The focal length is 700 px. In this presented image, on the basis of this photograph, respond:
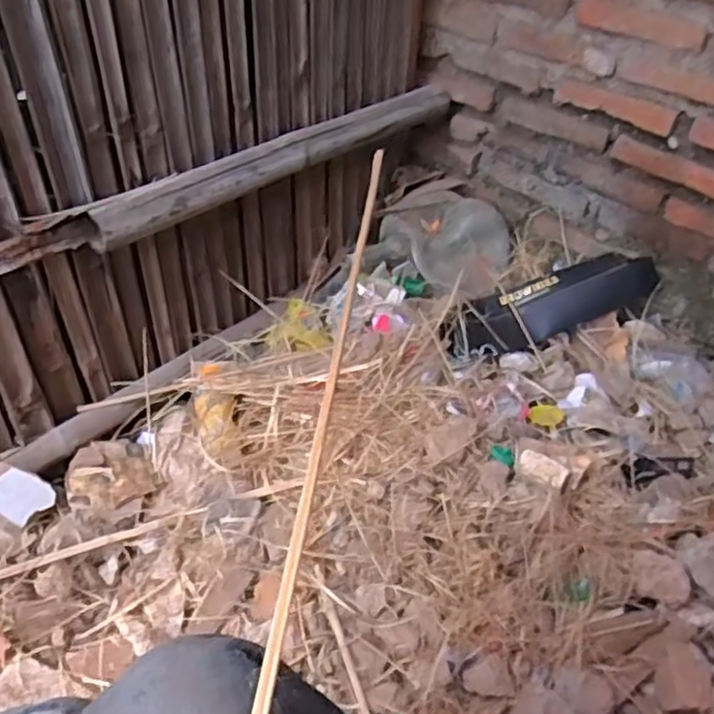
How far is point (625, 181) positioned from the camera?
124.6 cm

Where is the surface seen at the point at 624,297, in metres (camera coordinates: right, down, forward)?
(0.467, -0.104, 1.224)

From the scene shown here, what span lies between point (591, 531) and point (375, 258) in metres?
0.656

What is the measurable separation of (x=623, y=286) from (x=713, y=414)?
262mm

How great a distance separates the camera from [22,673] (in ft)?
2.543

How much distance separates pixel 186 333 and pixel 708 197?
2.907 ft

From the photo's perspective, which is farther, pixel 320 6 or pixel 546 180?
pixel 546 180

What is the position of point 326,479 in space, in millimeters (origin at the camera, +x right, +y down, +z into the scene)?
(-43, 173, 986)

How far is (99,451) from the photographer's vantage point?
39.47 inches

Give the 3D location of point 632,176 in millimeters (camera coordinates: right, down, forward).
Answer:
(484, -318, 1231)

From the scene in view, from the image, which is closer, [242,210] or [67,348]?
[67,348]

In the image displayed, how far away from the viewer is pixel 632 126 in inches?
47.17

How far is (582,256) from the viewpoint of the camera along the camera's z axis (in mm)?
1302

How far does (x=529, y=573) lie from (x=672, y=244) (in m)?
0.677

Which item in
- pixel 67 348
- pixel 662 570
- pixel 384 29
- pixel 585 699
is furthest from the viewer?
pixel 384 29

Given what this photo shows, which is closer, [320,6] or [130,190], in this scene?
[130,190]

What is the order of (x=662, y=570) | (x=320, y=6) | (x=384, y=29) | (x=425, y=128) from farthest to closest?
(x=425, y=128), (x=384, y=29), (x=320, y=6), (x=662, y=570)

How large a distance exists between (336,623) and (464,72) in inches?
41.51

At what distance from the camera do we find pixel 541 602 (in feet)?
2.847

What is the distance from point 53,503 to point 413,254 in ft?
2.406

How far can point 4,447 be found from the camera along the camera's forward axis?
3.117ft

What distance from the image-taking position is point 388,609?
0.856 meters

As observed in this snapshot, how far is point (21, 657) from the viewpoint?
78.7 centimetres
